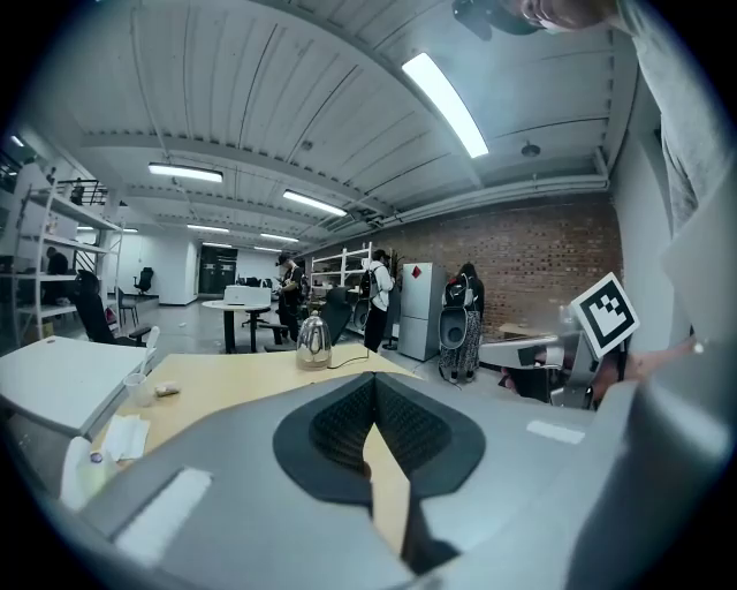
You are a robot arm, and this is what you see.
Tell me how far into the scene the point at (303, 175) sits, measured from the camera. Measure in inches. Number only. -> 87.7
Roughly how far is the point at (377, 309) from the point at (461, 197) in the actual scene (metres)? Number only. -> 2.086
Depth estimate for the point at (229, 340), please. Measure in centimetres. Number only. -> 197.1
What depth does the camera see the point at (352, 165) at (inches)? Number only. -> 87.2
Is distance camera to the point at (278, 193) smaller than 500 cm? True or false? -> True.
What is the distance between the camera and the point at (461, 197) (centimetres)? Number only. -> 225.3
